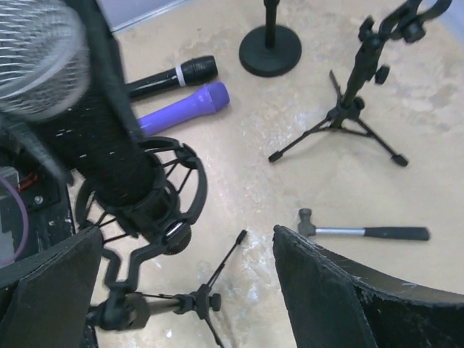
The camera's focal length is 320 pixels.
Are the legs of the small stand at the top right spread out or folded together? Spread out
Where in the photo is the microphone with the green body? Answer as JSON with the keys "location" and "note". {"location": "upper left, lying on the table next to a black microphone", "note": "The microphone is purple, not green."}
Am I, at my fingertips, closer than 30 centimeters to the hammer @ (363, 232)? (yes/no) no
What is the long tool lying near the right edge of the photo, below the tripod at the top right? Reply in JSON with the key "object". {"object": "hammer"}
